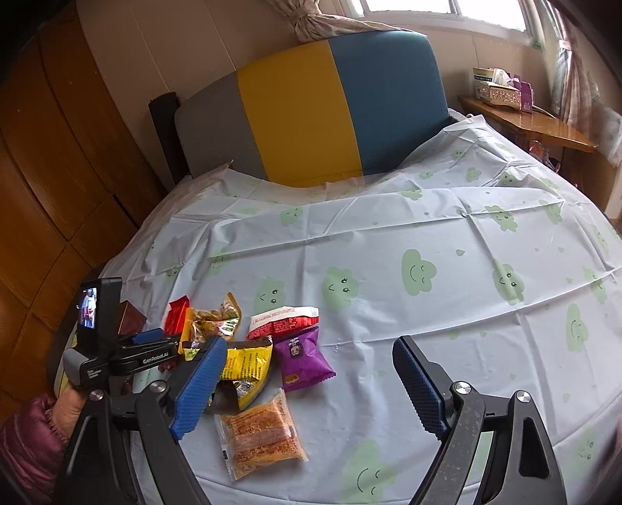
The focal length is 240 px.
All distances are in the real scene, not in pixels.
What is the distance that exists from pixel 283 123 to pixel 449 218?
720mm

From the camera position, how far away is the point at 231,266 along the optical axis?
14.69 inches

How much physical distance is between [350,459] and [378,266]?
22.3 centimetres

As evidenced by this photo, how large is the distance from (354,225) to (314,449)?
299 mm

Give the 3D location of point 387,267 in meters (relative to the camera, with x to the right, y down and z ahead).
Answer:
(0.098, -0.005, 0.289)

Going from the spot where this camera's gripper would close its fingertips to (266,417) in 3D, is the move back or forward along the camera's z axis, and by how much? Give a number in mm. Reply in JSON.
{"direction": "forward", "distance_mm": 60}

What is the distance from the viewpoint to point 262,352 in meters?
0.229

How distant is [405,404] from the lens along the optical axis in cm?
18.2

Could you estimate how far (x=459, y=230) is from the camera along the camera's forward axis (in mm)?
290

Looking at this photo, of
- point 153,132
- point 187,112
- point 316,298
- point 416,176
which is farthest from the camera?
point 153,132

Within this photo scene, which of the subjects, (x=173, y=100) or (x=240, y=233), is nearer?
(x=240, y=233)

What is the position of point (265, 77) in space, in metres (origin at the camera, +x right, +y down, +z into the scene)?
(-0.161, -0.713, 0.656)

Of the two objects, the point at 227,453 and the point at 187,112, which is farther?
the point at 187,112

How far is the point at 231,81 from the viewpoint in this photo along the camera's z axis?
0.679 m

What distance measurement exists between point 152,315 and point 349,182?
0.723 m

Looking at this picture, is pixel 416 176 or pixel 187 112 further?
pixel 187 112

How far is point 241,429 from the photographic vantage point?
7.26 inches

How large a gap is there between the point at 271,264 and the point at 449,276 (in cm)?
24.4

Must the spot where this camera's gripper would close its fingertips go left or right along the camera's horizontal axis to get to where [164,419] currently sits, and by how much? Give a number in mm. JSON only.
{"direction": "left", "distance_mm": 46}

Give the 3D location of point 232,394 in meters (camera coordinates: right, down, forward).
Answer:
(-0.085, 0.137, 0.232)

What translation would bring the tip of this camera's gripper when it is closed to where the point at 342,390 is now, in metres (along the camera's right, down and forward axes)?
(0.031, 0.079, 0.081)

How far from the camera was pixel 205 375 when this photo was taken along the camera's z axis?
82 millimetres

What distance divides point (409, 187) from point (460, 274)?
40.1 centimetres

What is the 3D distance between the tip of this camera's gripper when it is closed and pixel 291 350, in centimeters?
10.4

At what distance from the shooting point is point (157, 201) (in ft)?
4.201

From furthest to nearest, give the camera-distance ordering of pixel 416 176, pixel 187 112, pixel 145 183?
pixel 145 183, pixel 187 112, pixel 416 176

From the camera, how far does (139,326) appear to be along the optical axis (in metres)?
0.333
